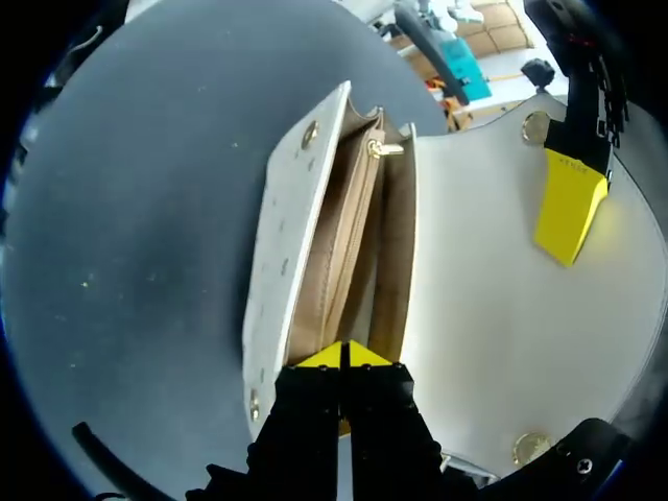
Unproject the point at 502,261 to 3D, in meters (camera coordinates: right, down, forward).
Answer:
(0.073, 0.001, 0.084)

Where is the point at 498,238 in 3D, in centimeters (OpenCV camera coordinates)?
(7.4, -1.0, 8.8)

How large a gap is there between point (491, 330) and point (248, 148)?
0.222m

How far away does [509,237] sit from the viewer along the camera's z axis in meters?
0.084

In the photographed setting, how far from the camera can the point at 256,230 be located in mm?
178

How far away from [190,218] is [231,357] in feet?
0.390

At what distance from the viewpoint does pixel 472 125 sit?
2552 mm

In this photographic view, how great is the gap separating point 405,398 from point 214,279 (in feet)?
0.513

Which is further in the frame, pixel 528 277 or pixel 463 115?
pixel 463 115

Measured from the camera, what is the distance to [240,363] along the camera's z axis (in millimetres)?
164

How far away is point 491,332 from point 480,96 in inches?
56.77

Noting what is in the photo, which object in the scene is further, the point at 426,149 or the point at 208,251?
the point at 208,251

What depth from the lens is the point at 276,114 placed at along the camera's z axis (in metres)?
0.184

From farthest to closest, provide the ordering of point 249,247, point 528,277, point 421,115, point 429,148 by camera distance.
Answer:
point 421,115 > point 249,247 > point 429,148 > point 528,277

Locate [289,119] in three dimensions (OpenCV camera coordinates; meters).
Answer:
(-0.059, -0.148, 0.195)

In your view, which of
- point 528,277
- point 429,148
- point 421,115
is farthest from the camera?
point 421,115

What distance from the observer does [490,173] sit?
9.2 centimetres

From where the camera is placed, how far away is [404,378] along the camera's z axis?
0.236ft

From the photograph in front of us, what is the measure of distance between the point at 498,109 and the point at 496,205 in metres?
3.550

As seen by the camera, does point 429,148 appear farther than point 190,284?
No

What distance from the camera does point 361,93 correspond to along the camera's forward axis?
27.1cm

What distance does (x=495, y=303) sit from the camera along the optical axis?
0.279 ft

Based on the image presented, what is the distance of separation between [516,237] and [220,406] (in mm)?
248
